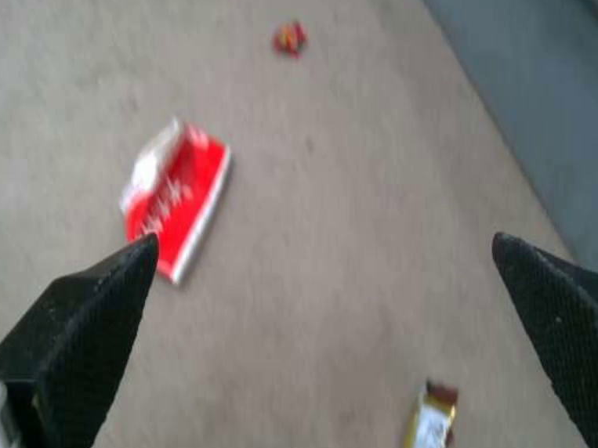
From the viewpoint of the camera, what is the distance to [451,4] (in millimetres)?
636

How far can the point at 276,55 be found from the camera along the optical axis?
1.944 feet

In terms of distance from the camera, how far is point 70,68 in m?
0.509

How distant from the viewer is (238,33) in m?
0.599

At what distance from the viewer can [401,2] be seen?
72.9cm

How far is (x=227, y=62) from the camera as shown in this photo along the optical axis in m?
0.565

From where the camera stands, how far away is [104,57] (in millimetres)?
528

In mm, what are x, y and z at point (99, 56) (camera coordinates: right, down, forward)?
(-279, -175, 526)

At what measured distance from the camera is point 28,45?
513 millimetres

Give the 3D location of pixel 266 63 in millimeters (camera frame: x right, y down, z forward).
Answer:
(-50, -182, 582)

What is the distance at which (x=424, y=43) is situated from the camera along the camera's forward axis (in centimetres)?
67.4

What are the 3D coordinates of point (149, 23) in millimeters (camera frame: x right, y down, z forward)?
(-227, -228, 574)
